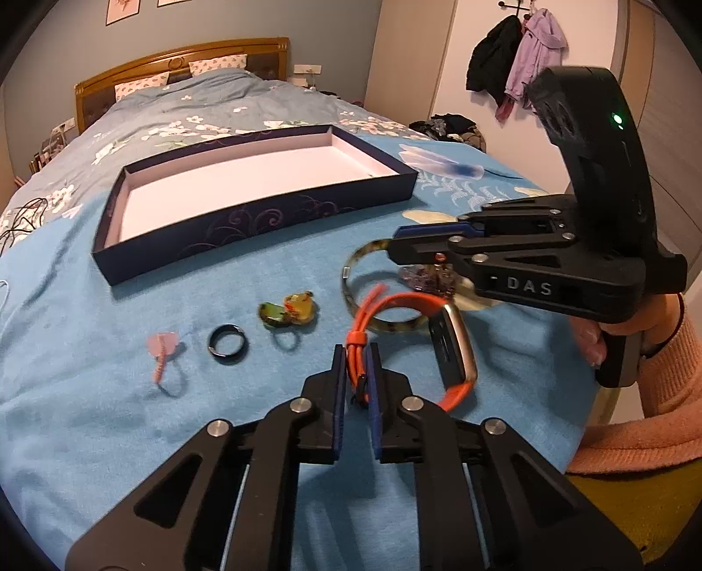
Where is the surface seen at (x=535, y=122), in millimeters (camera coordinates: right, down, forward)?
(1066, -947, 1111)

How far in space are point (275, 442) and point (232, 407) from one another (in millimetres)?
66

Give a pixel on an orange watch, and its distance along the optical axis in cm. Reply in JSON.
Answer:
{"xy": [452, 352], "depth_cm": 12.7}

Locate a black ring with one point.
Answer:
(228,344)

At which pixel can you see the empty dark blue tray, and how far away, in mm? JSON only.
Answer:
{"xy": [263, 222], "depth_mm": 196}

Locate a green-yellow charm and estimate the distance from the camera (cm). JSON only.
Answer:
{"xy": [292, 308], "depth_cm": 14.7}

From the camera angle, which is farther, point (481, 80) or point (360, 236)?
point (481, 80)

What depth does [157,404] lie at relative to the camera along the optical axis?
10.0 cm

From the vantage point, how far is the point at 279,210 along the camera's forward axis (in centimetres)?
19.6

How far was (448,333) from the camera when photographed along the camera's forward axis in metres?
0.131

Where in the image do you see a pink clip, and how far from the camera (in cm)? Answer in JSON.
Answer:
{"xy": [162, 352], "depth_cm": 11.9}

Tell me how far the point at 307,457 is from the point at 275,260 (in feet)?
0.468

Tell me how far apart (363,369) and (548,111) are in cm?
16.1

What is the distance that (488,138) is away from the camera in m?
1.443

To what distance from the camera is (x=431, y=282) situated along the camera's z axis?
0.183 metres

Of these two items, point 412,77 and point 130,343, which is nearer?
point 130,343

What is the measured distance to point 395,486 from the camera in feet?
0.313

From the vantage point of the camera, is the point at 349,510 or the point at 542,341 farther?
the point at 542,341

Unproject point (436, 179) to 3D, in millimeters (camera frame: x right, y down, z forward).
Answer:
(110, -138, 331)

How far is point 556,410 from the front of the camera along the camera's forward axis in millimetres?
126

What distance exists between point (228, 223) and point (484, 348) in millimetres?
195

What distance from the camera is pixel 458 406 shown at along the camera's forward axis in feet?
0.419
